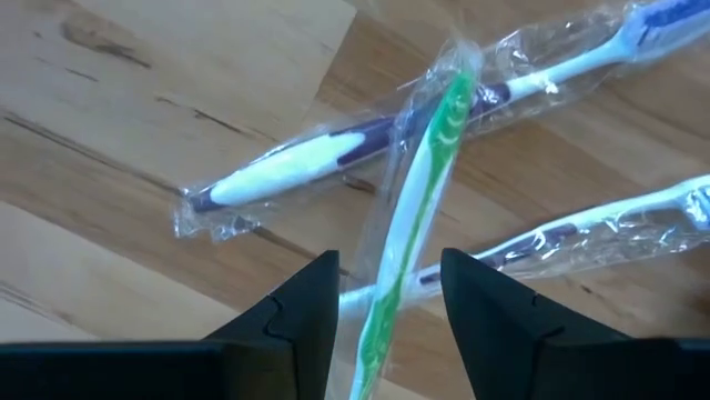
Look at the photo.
what correction lines the end effector up with the blue-and-white toothbrush seen at x=295, y=167? horizontal and vertical
(Unit: centimeters)
=> 3.3 centimetres left, 2.3 centimetres up
How far is the blue-and-white toothbrush seen at x=295, y=167 beyond where the jaws currently end, along the gripper axis in centimeters?
=> 2.3 centimetres
